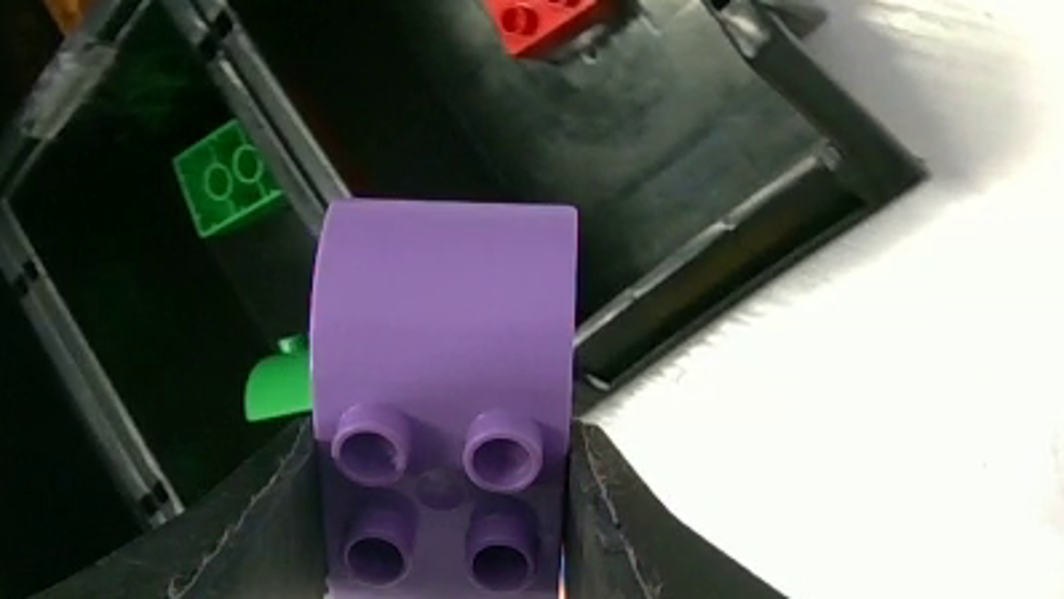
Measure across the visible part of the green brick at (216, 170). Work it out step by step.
Actual span ~ 3.3 cm
Edge pixels: (201, 141), (244, 221)
Apparent span = sqrt((244 - 201)**2 + (221 - 141)**2) = 91 px
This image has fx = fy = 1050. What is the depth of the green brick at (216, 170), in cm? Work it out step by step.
Distance = focal length * actual span / apparent span = 1050 * 3.3 / 91 = 38.1 cm
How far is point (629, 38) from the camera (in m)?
0.312
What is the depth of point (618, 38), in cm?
31.4
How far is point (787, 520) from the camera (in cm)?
31.6
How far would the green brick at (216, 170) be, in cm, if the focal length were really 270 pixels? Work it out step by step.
Distance = focal length * actual span / apparent span = 270 * 3.3 / 91 = 9.8 cm
